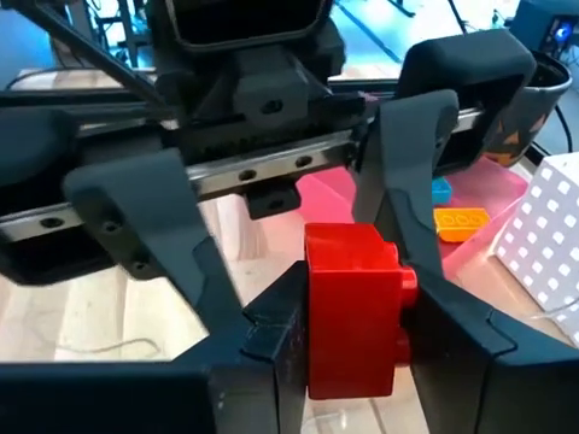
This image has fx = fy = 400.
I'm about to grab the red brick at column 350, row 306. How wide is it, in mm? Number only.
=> 20
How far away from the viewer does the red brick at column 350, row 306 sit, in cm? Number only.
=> 8.3
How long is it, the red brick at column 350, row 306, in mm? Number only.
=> 43
